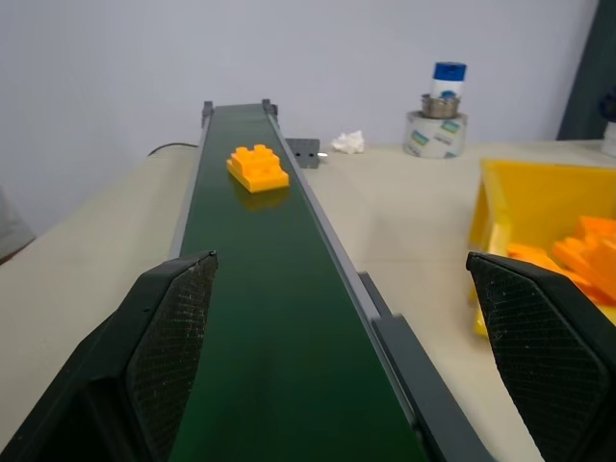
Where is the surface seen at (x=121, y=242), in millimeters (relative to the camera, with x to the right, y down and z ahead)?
(-181, 11, 372)

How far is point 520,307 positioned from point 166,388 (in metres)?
0.073

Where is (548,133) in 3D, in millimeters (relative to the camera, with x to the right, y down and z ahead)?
(587, -238, 920)

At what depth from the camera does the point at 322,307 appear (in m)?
0.169

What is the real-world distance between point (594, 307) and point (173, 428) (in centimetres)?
8.1

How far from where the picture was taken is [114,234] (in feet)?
1.269

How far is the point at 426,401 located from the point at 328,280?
0.252 feet

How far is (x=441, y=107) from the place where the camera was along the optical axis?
1.865 feet

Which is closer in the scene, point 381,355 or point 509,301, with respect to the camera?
point 509,301

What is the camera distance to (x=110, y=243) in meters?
0.370

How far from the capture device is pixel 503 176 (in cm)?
33.7

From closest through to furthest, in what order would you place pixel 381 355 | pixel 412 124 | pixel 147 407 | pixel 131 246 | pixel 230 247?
pixel 147 407
pixel 381 355
pixel 230 247
pixel 131 246
pixel 412 124

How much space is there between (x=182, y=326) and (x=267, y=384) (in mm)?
59

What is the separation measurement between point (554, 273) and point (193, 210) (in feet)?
0.745

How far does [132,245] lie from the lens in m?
0.365

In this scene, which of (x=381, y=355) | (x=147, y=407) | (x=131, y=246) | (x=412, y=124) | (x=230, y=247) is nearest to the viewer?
(x=147, y=407)

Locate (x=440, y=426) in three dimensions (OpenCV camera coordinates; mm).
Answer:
(41, 60, 116)

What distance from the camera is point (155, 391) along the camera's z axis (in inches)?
2.54

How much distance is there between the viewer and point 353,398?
0.127 meters

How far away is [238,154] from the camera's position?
1.025 ft

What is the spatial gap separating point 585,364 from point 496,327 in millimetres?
30

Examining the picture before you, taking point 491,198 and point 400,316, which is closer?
point 400,316

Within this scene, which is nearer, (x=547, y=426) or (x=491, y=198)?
(x=547, y=426)
